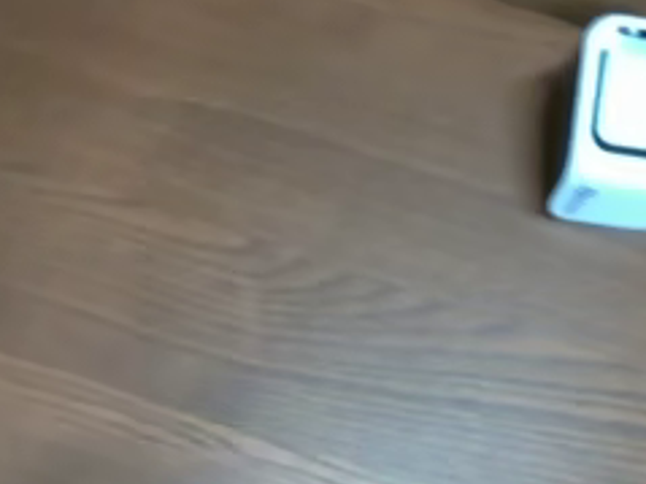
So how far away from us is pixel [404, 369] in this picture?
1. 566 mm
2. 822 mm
1
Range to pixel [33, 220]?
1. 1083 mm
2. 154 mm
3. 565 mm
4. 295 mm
3
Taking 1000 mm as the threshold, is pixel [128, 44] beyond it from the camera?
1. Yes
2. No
2
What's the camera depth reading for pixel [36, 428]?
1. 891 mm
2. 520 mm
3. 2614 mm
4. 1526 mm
2
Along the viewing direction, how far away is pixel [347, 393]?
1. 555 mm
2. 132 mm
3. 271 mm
1
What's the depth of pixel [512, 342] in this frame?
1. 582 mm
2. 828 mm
1
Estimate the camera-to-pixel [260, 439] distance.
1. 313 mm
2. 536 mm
2
